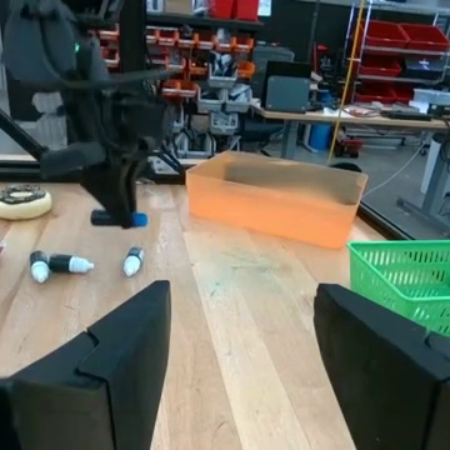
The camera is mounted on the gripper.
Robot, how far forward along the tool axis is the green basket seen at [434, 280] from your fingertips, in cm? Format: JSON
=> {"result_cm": 32.4}
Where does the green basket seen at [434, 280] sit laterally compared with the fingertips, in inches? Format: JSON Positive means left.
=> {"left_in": -10.3}
